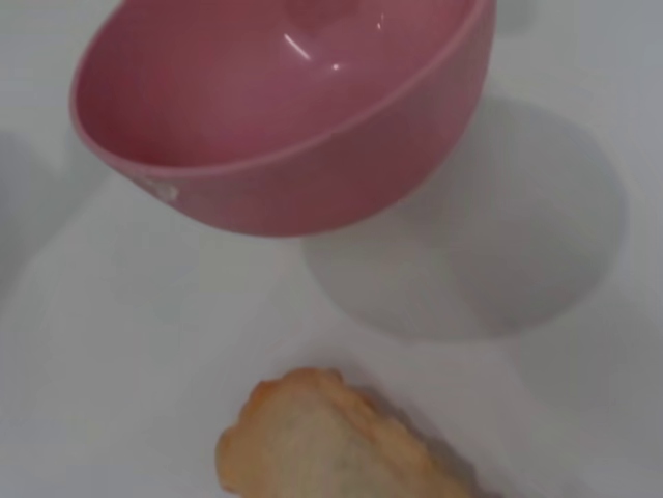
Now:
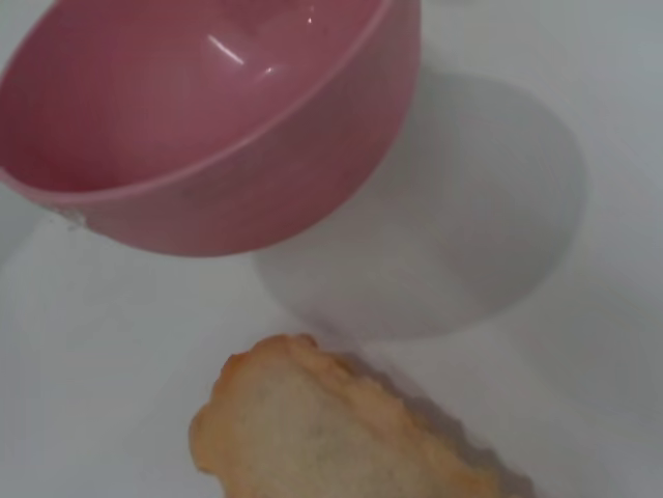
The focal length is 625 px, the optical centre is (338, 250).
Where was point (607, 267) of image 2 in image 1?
[608, 331]
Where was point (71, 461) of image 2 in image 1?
[89, 458]
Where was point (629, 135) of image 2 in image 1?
[640, 206]
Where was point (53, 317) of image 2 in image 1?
[79, 317]
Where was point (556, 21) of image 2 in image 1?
[582, 86]
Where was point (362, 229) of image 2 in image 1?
[381, 266]
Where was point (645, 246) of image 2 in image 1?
[645, 315]
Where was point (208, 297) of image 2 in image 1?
[230, 314]
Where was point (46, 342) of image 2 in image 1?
[71, 341]
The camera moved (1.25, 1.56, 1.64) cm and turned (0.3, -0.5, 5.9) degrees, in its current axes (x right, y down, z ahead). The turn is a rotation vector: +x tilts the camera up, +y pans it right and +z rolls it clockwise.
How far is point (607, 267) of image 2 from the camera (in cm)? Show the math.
Same point in image 1: (608, 331)
Lens distortion: small
With the camera's turn undone = (608, 331) rotated by (-0.3, 0.5, -5.9) degrees = (622, 306)
Disparity in y = 306 - 267 = 39 px
Pixels from centre = 306 - 250 = 56 px
Depth = (focal length * move down - pixels from centre * move ahead) / disparity = (625 * 1.56 - 56 * 1.64) / 39 = (975 - 91.84) / 39 = 883.16 / 39 = 22.6 cm
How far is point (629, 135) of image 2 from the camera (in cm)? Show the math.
Same point in image 1: (640, 206)
Lens distortion: small
With the camera's turn undone = (640, 206) rotated by (-0.3, 0.5, -5.9) degrees = (641, 178)
Disparity in y = 178 - 135 = 43 px
Pixels from centre = 178 - 250 = -72 px
Depth = (focal length * move down - pixels from centre * move ahead) / disparity = (625 * 1.56 - (-72) * 1.64) / 43 = (975 - (-118.08)) / 43 = 1093.08 / 43 = 25.4 cm
